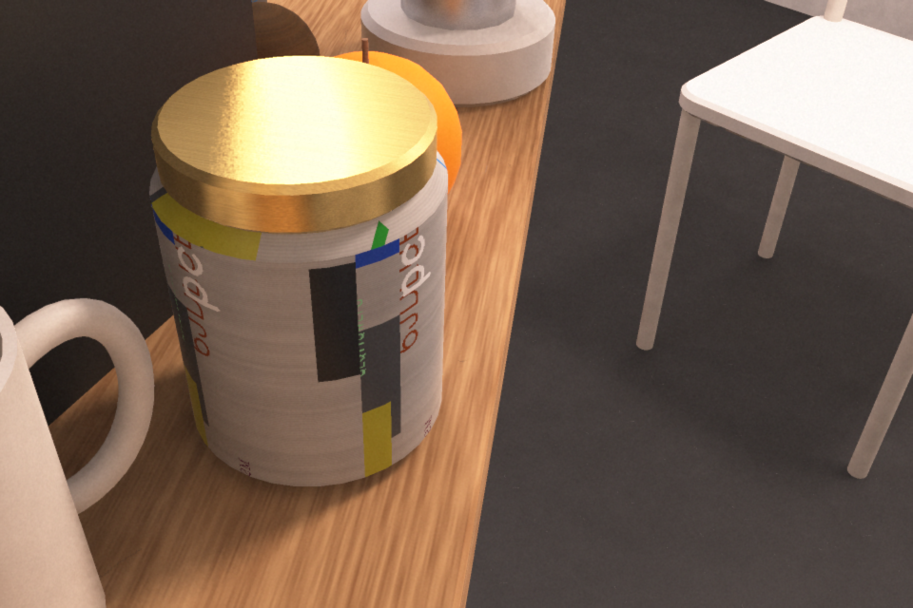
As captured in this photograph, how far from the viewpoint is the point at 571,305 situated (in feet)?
5.483

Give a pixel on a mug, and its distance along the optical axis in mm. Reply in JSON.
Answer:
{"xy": [32, 466], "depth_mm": 215}

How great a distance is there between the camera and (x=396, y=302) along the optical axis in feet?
0.874

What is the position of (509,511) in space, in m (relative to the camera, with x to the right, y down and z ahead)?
(0.072, 0.285, 1.315)

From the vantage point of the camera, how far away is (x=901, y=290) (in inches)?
68.28

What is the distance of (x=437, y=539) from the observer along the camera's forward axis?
0.956 feet

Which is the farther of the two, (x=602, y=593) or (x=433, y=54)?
(x=602, y=593)

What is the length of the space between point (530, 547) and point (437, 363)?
1.014 metres

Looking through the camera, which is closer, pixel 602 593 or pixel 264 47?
pixel 264 47

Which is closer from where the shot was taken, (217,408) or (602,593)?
(217,408)

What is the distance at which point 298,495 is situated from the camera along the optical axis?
0.303 m

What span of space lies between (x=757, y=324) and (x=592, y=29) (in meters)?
1.247

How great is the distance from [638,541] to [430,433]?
40.44 inches

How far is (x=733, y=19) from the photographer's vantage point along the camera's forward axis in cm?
269.5

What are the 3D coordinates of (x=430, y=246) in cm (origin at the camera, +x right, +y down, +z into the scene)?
(-0.7, -1.6, 26.9)

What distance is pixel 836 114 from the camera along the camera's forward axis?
4.152 ft

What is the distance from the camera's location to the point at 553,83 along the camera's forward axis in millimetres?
2348

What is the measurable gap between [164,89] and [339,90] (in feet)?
0.276
